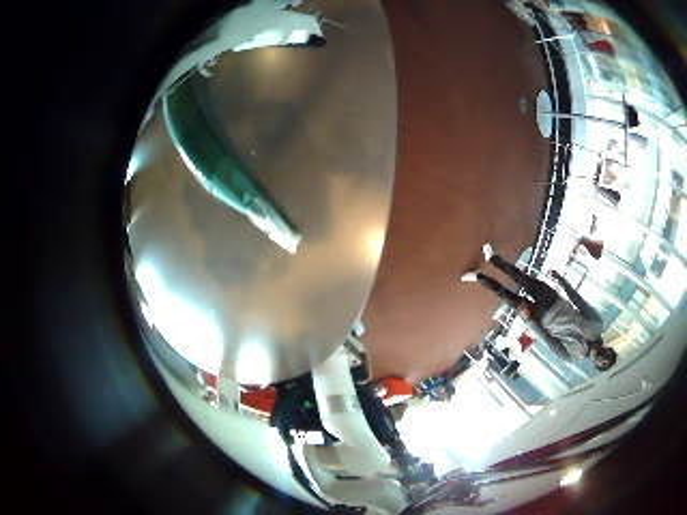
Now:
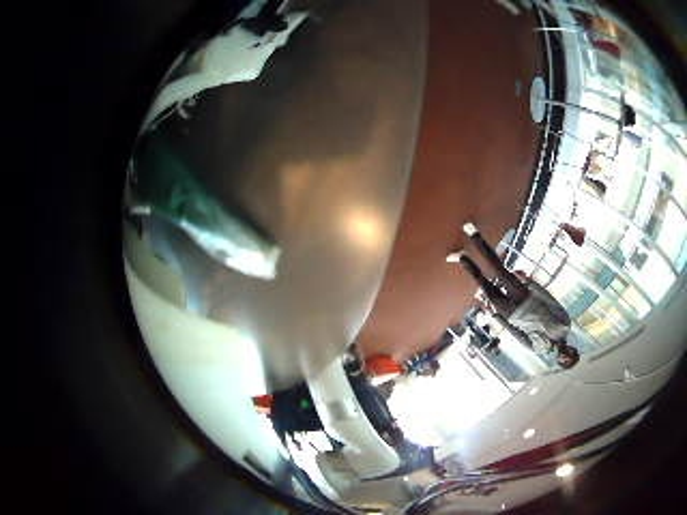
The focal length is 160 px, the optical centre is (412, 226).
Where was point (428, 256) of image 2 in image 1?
[444, 275]
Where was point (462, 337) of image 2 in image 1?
[480, 361]
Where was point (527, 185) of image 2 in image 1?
[542, 202]
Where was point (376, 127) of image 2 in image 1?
[370, 159]
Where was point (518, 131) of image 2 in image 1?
[528, 147]
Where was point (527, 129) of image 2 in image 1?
[536, 145]
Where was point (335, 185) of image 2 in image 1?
[348, 190]
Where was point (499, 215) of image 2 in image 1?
[515, 233]
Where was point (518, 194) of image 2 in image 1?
[534, 211]
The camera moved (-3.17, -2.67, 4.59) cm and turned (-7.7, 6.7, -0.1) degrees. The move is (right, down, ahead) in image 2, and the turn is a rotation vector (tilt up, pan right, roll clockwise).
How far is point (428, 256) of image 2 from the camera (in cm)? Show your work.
Match in image 1: (444, 275)
Lens distortion: small
With the camera's turn undone = (444, 275) rotated by (7.7, -6.7, 0.1) degrees = (424, 252)
Disparity in x = 424 - 428 = -4 px, too small to triangulate
Estimated depth ≈ 159.2 cm
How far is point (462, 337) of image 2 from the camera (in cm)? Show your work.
Match in image 1: (480, 361)
Lens distortion: too large to triangulate
Estimated depth ≈ 413.1 cm
